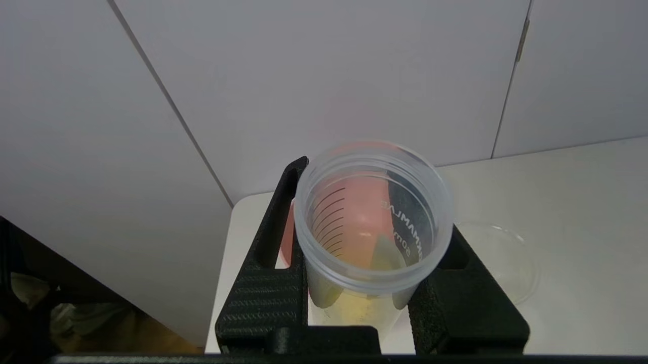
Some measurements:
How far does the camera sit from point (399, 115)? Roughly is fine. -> Approx. 16 inches
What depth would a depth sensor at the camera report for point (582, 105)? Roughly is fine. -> Approx. 16 inches
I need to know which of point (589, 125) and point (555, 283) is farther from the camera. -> Point (589, 125)
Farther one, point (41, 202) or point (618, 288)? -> Point (41, 202)
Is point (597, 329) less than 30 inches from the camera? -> Yes
